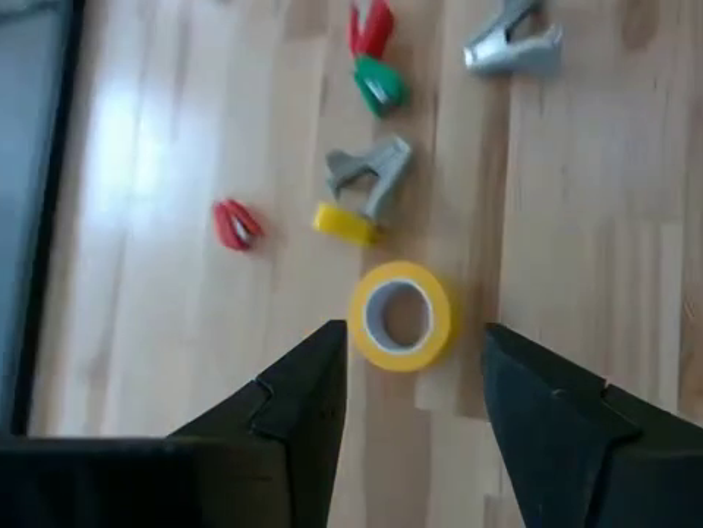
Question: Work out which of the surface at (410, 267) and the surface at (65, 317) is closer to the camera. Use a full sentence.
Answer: Comparing the surface at (410, 267) and the surface at (65, 317), the smaller distance from the camera belongs to the surface at (410, 267).

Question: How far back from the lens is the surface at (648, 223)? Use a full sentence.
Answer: The surface at (648, 223) lies at roughly 9 in from the camera.

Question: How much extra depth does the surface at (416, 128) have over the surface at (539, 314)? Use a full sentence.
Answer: How much farther the surface at (416, 128) is than the surface at (539, 314) from the camera: 2 in.

